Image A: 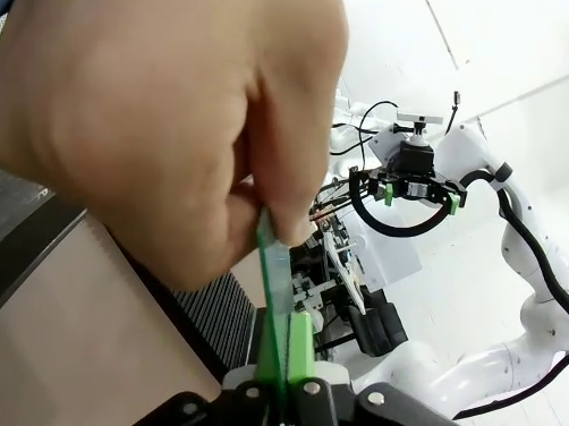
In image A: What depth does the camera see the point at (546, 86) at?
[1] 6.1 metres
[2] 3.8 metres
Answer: [2]
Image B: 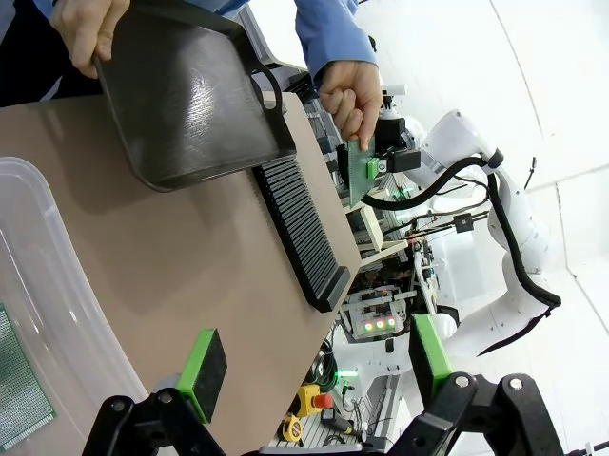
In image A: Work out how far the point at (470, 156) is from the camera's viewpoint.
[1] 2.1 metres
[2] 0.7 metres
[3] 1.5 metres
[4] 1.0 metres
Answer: [2]
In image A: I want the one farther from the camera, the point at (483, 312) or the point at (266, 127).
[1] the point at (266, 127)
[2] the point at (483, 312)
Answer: [2]
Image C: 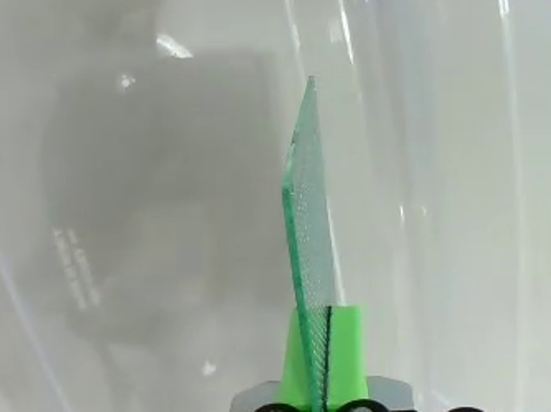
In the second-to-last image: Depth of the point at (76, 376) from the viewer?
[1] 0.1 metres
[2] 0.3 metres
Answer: [2]
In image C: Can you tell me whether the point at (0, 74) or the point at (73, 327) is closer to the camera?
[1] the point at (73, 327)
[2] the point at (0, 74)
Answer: [2]
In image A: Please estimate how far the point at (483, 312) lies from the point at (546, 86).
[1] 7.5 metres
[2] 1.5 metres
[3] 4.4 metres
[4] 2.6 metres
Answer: [4]
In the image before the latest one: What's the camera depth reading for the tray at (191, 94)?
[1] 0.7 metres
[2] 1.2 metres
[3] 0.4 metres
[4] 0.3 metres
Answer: [3]
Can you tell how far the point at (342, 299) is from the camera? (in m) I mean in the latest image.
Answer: 0.2 metres
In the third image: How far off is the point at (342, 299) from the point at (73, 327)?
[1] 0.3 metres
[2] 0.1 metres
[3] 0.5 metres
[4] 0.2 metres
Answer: [2]
